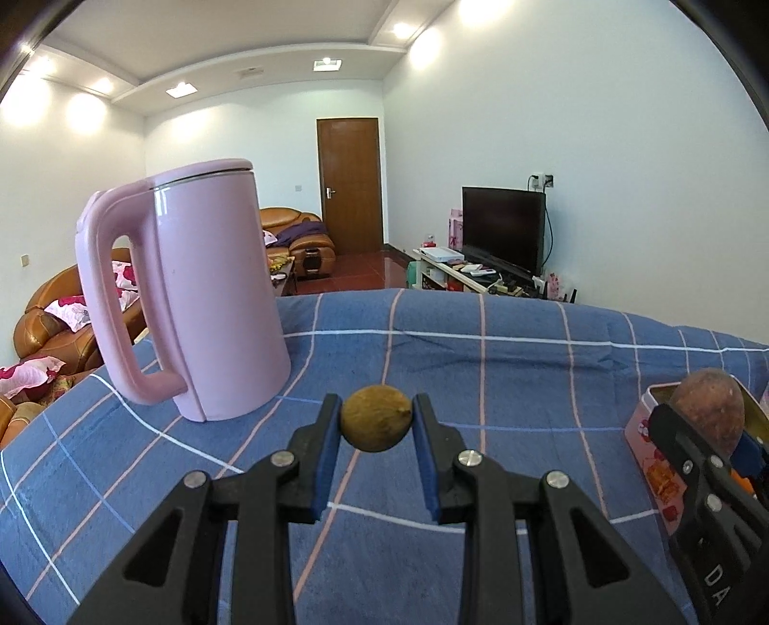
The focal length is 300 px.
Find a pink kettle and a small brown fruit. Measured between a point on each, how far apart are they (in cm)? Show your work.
Pink kettle: at (211, 293), depth ≈ 19.7 cm
Small brown fruit: at (376, 419), depth ≈ 10.2 cm
Gap across the image ≈ 13.9 cm
Depth gap = 19.7 - 10.2 = 9.5 cm
Total distance = √(gap across the image² + depth gap²) = √(13.9² + 9.5²) = 16.8 cm
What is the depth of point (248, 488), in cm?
6.3
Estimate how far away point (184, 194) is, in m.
0.16
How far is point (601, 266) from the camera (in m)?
1.06
